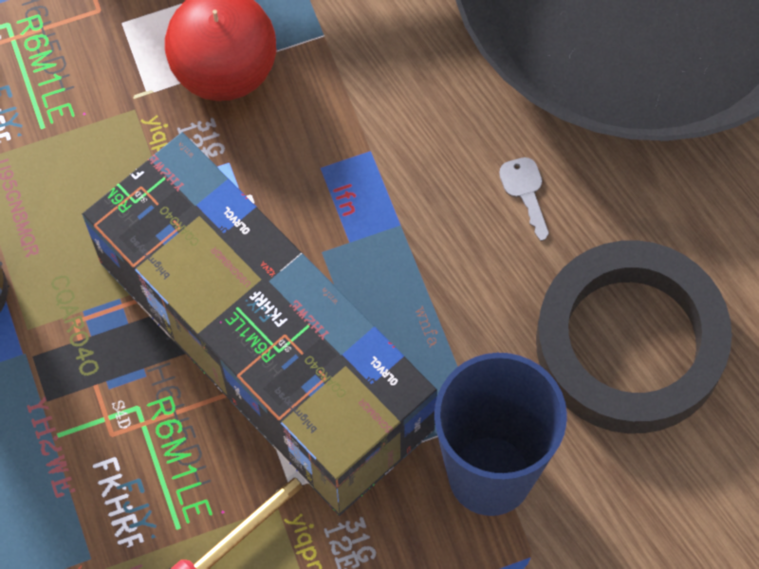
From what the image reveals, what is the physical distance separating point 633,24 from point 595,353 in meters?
0.215

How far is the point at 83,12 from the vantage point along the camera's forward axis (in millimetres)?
1221

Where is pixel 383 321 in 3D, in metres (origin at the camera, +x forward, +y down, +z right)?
(1.146, 0.021, 0.002)

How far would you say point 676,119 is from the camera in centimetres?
118.8

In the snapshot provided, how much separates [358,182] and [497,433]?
17.9 centimetres

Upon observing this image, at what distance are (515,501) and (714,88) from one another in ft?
0.973

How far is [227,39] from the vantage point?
3.761 feet

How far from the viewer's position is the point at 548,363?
1.111 meters

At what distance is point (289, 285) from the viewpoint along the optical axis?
1073mm

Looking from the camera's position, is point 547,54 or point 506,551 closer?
point 506,551

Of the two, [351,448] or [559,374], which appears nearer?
[351,448]

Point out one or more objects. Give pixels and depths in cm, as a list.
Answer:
- cup (498, 430): 110.5 cm
- box (262, 322): 106.5 cm

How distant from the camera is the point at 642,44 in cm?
120.7

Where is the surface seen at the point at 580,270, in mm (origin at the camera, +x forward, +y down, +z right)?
(1132, -8, 115)

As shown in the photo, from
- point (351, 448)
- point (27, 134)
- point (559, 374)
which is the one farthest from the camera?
point (27, 134)

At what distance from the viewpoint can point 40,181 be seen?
1.180 metres

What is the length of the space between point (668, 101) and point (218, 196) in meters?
0.289

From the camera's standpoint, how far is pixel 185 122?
1193 mm
